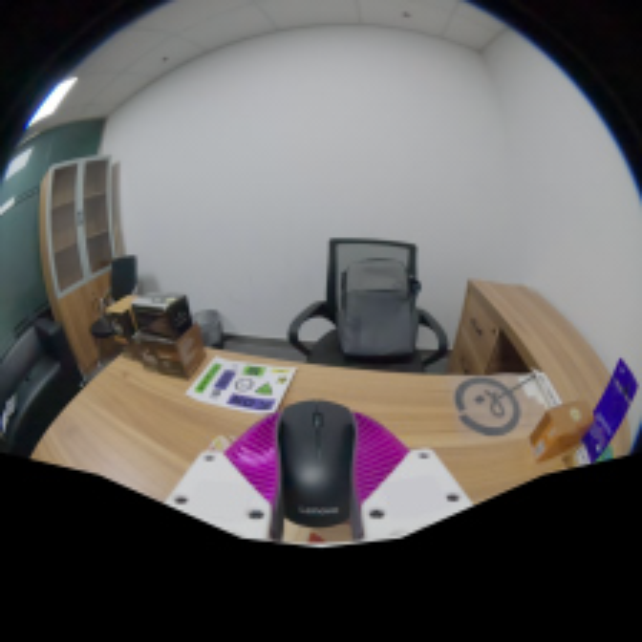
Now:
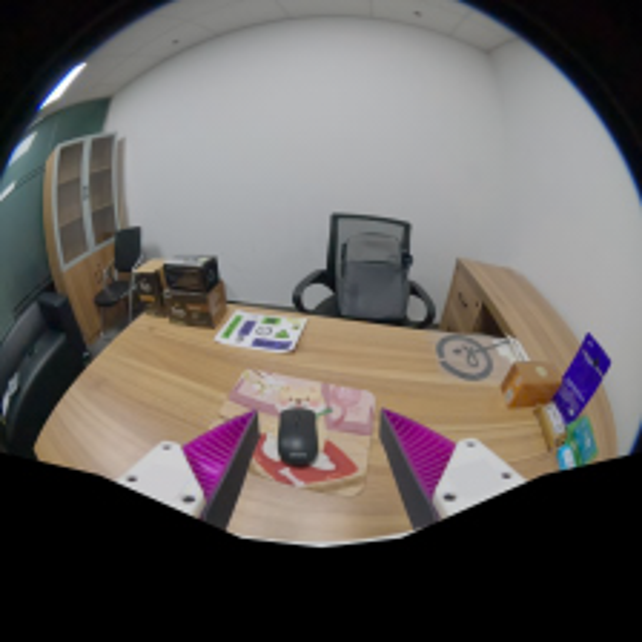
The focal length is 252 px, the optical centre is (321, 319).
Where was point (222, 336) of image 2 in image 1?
[195, 390]
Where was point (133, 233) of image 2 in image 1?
[128, 262]
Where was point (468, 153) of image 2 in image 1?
[471, 164]
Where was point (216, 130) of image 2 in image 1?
[207, 153]
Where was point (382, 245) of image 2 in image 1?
[386, 271]
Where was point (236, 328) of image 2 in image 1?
[212, 379]
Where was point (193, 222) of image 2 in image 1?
[188, 251]
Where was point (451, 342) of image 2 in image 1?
[471, 388]
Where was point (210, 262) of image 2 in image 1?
[179, 303]
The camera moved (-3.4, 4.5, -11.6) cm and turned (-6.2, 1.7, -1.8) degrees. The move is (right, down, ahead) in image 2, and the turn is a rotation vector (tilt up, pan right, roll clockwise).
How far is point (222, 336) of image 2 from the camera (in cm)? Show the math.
In image 1: (195, 390)
Lens distortion: too large to triangulate
Estimated depth ≈ 57.4 cm
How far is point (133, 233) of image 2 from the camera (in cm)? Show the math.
In image 1: (128, 262)
Lens distortion: too large to triangulate
Estimated depth ≈ 155.5 cm
